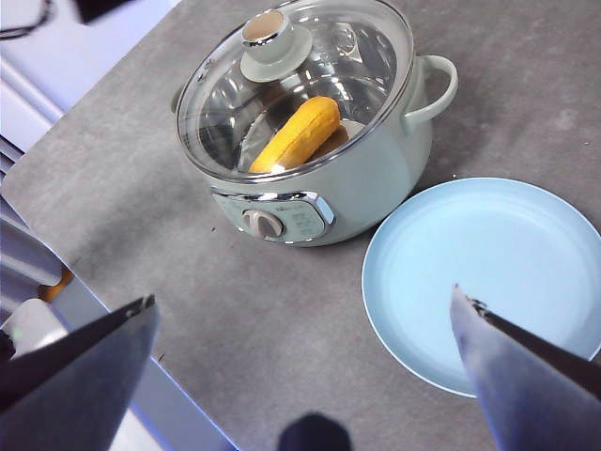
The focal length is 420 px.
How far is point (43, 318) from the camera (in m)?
0.61
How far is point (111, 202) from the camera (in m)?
0.62
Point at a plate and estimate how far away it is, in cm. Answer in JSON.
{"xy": [503, 239], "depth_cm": 39.1}
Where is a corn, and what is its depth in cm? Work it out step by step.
Location: (315, 119)
Endpoints: (283, 127), (311, 154)
Size in the image = √((311 - 283)² + (154 - 127)²) = 39 px
True size ≈ 4.1 cm
Depth = focal length × true size / size in the image = 420 × 4.1 / 39 = 44.2 cm
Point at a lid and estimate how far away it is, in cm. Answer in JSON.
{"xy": [345, 51], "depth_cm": 46.1}
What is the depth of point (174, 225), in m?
0.55
